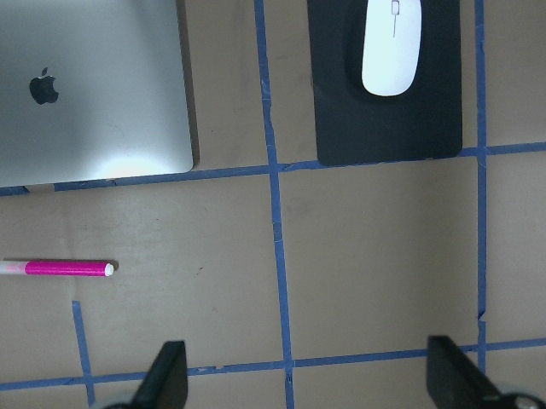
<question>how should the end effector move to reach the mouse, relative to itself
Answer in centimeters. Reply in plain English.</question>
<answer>Should be 11.0 centimeters to the right, 21.9 centimeters up and 27.6 centimeters forward.</answer>
